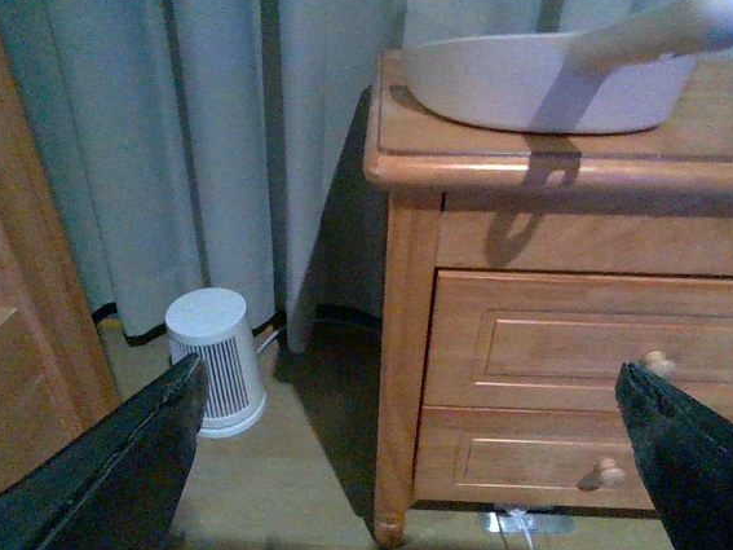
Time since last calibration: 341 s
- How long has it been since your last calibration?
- It has been 341 seconds since my last calibration.
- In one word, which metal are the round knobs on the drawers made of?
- Wood.
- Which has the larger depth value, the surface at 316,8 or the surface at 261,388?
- the surface at 261,388
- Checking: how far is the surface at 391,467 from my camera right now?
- 51.1 centimetres
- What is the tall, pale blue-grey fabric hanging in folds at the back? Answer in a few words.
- A curtain.
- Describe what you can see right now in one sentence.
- A wooden cabinet with drawers stands in front of blue-grey curtains, with a large white object with a thick handle-like part on top of it, a small white slatted appliance on the floor to its left, and my dark gripper fingers at the lower edges.
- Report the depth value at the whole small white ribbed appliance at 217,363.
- 71.8 centimetres
